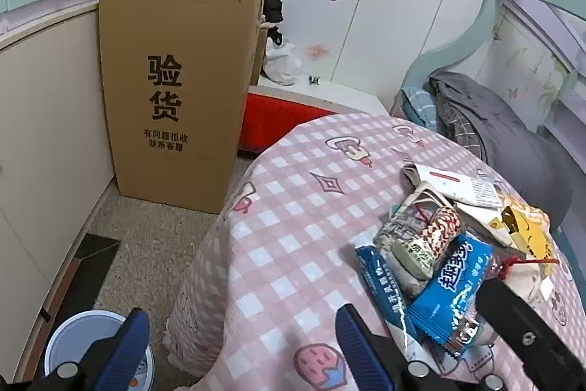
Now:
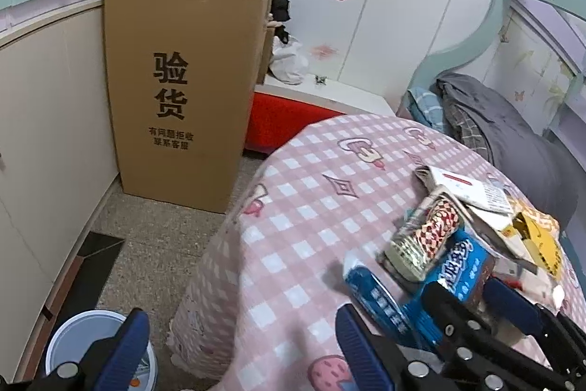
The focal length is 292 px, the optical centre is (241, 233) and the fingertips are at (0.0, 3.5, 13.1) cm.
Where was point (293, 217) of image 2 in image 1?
[280, 214]
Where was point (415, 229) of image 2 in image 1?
[399, 224]
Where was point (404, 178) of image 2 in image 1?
[392, 175]
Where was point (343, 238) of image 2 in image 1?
[329, 233]
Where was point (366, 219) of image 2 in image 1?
[352, 214]
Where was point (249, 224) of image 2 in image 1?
[237, 220]
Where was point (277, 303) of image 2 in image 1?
[264, 294]
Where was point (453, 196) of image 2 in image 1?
[437, 193]
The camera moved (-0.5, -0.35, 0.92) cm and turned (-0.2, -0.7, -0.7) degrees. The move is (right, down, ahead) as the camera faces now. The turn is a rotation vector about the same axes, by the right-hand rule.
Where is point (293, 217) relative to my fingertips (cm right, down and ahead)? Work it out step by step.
In image 1: (280, 214)
Lens distortion: small
Corrected for the turn = (280, 214) rotated by (0.2, 0.7, 0.7) degrees = (284, 213)
Disparity in x = 284 - 293 = -9 px, too small to triangulate
Depth by eye: about 19.8 cm
Right of the camera = (x - centre x) * depth / focal length = (293 - 241) * 19.8 / 292 = 3.5 cm
Down from the camera = (y - centre y) * depth / focal length = (217 - 233) * 19.8 / 292 = -1.1 cm
Offset = (right, down, depth) - fingertips = (3.5, -1.1, 19.8) - (0.0, 3.5, 13.1) = (3.5, -4.6, 6.7) cm
Between the fingers? no
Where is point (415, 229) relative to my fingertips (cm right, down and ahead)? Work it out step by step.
In image 1: (399, 224)
Lens distortion: too large to triangulate
Depth by eye: about 18.4 cm
Right of the camera: about 12.6 cm
Down from the camera: about -0.3 cm
Offset = (right, down, depth) - fingertips = (12.6, -0.3, 18.4) - (0.0, 3.5, 13.1) = (12.6, -3.8, 5.3) cm
Between the fingers? no
